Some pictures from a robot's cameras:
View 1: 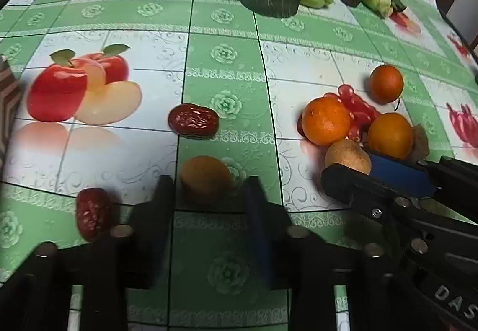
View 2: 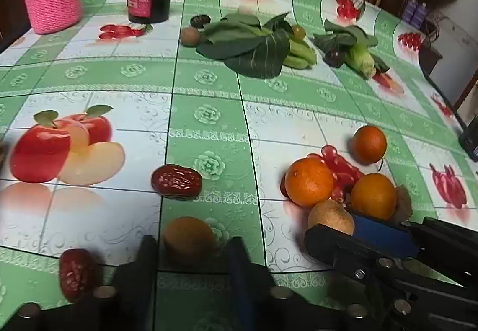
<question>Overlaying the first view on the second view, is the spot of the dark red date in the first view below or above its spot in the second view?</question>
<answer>above</answer>
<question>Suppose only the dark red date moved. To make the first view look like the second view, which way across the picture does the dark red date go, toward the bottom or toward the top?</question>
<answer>toward the bottom</answer>
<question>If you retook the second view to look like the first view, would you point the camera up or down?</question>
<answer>down</answer>
